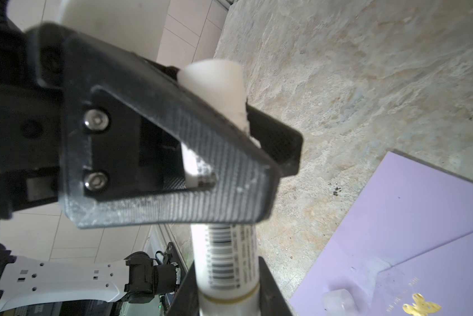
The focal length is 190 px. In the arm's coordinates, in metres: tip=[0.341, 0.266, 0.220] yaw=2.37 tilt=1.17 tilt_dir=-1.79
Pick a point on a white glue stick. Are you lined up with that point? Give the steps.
White glue stick: pixel (227, 259)
Where the gripper would land if lowered vertically: (362, 260)
Gap right in the image: about 0.030 m, ignoring height (the point only appears left of the landing spot because of the viewpoint)
Gap up in the image: about 0.004 m
Image right, in the arm's axes = (cos(yaw), sin(yaw)) = (cos(2.37), sin(2.37)) = (-0.717, 0.697)
Image up, in the arm's axes = (-sin(yaw), cos(yaw)) = (-0.697, -0.717)
Move = gap right * image right + gap up * image up = 0.030 * (-0.717, 0.697) + 0.004 * (-0.697, -0.717) = (-0.024, 0.018) m
Target = tip + move = (0.341, 0.266) + (-0.024, 0.018) = (0.317, 0.284) m
Distance to move = sqrt((-0.024)^2 + 0.018^2) = 0.030 m
Lined up (within 0.02 m)? 0.030 >= 0.02, so no
